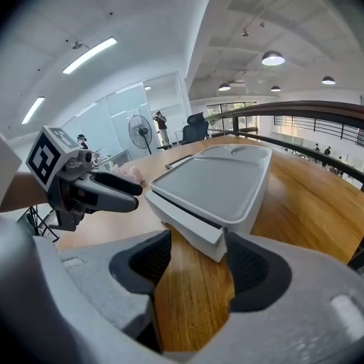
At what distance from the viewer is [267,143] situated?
1.918 feet

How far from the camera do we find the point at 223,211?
0.116m

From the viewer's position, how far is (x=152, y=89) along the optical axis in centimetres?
320.6

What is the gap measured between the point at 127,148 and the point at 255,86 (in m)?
6.392

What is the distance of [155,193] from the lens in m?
0.215

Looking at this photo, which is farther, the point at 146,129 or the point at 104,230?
the point at 146,129

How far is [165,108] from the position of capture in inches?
147.50

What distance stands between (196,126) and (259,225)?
173.1 cm

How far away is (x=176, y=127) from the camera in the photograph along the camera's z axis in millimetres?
4173

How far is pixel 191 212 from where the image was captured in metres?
0.144

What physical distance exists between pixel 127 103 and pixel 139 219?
11.692 feet

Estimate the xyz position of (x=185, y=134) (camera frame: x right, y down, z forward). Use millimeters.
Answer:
(44, -827, 1789)

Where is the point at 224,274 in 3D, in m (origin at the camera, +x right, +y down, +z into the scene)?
(0.056, 0.133, 0.118)

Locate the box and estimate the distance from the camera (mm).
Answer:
(212, 187), 161 mm

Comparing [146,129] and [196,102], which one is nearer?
[146,129]

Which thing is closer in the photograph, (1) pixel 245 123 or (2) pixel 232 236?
(2) pixel 232 236

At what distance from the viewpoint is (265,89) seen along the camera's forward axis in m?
3.497

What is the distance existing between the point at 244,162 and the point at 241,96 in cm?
666.2
